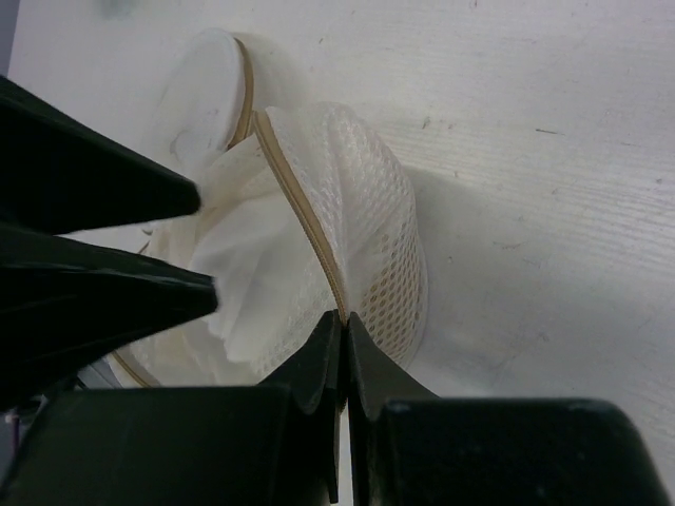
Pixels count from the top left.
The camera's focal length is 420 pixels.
Question: Compute the depth of the surface at [399, 236] in camera coordinates. [inches] Roughly is fine.
Answer: Approximately 7 inches

Question: What's the range from the camera to the surface at [141, 264]? [inches] Roughly is fine.
Answer: Approximately 4 inches

Question: Of the surface at [59, 406] and the surface at [457, 203], which has the smaller depth?
Answer: The surface at [59, 406]

Question: Judge whether the surface at [168, 309] lies more than 2 inches away from the camera.
Answer: Yes

Question: What's the depth to the surface at [47, 304]? [inches] Roughly is fine.
Answer: Approximately 4 inches

Question: Is the separation between the surface at [204, 405] and the camera under 0.88 inches?
Answer: No

Question: I want to know how far the surface at [47, 304] is from the surface at [168, 309]. [inches] Roughly is fine.
Answer: Approximately 1 inch

